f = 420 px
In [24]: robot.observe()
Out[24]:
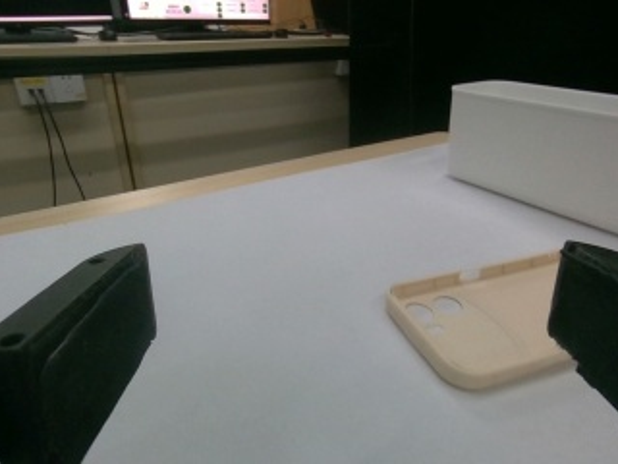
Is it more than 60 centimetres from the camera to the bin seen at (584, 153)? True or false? false
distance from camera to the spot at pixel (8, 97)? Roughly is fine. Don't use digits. one hundred thirteen centimetres
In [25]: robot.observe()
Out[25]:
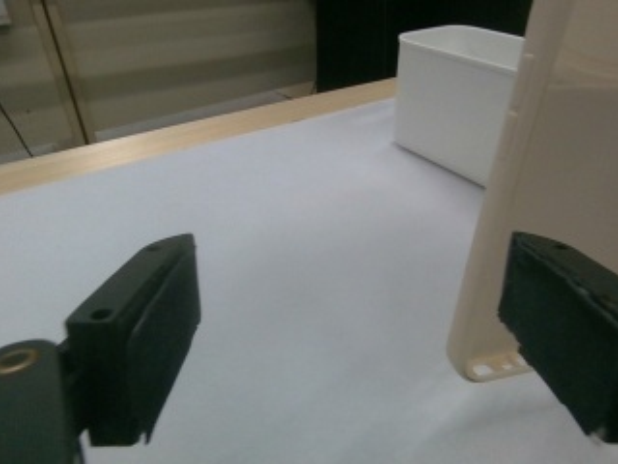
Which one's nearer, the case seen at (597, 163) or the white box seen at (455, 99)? the case
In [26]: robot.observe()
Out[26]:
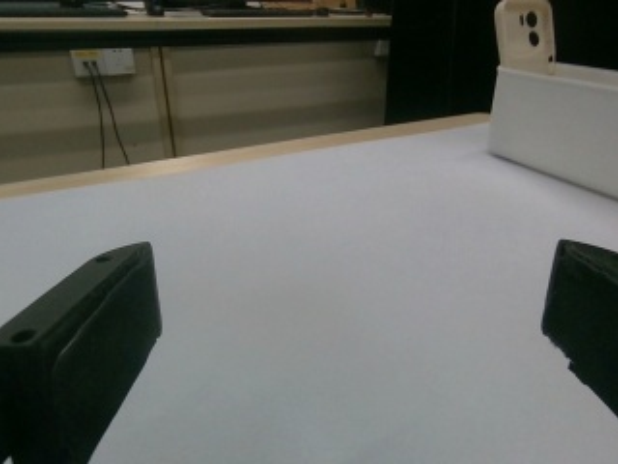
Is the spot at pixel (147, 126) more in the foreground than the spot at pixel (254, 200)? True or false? false
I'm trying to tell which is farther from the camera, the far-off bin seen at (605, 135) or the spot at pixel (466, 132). the spot at pixel (466, 132)
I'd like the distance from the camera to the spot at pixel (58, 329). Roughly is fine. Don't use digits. six centimetres
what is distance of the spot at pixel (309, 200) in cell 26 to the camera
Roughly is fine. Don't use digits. thirty-six centimetres
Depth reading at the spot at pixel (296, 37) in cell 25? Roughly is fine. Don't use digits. one hundred sixty-four centimetres
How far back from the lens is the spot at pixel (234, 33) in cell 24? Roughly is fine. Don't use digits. one hundred fifty-nine centimetres
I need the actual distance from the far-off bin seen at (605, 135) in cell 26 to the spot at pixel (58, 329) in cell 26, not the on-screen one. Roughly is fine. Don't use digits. forty-four centimetres
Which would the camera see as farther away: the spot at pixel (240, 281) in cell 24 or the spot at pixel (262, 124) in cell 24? the spot at pixel (262, 124) in cell 24
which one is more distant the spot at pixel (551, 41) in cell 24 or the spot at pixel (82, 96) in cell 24 the spot at pixel (82, 96) in cell 24
